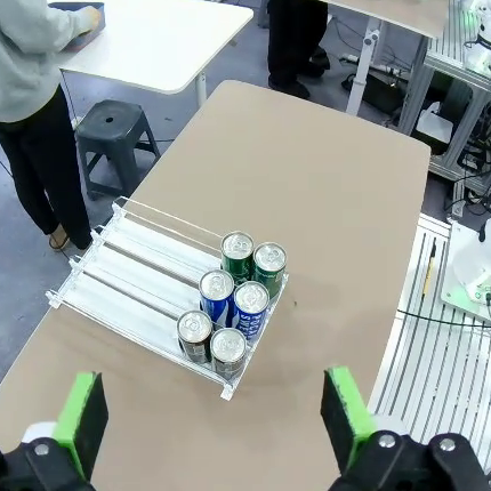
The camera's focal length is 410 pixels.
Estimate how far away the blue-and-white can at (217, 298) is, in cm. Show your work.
Physical size ≈ 4.5 cm
Edges: (201, 298), (232, 298)
Size in the image = 232 − 201 = 31 px
Depth = focal length × physical size / size in the image = 410 × 4.5 / 31 = 59.5 cm
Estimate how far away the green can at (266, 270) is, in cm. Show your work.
Physical size ≈ 4.5 cm
Edges: (255, 270), (284, 270)
Size in the image = 284 − 255 = 29 px
Depth = focal length × physical size / size in the image = 410 × 4.5 / 29 = 63.6 cm
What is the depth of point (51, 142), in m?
1.210
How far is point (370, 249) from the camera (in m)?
0.796
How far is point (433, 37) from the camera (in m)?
1.328
